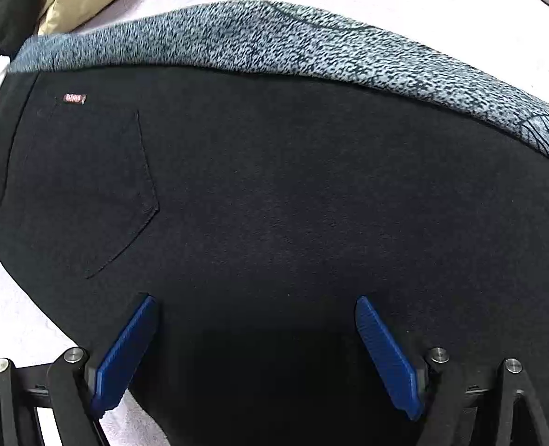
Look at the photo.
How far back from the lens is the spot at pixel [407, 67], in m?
0.119 metres
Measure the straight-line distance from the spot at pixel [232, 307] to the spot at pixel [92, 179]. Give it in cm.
10.6 centimetres
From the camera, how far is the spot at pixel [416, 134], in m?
0.117 metres
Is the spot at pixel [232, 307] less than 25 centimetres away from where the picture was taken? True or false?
true
